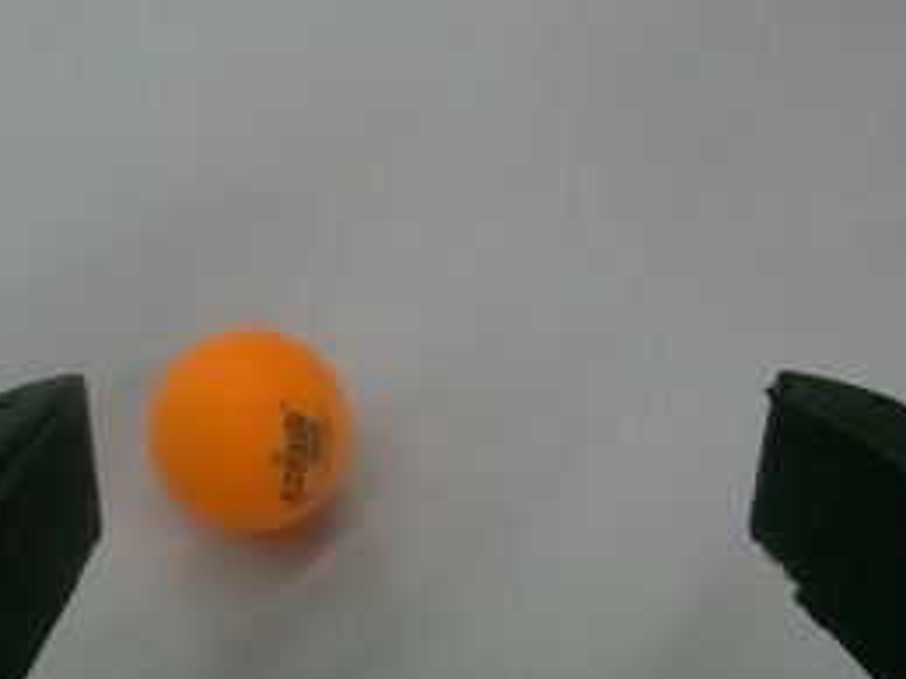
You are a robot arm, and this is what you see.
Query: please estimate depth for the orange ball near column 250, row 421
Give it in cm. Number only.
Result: 13.6
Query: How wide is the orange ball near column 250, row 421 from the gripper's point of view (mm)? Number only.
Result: 37
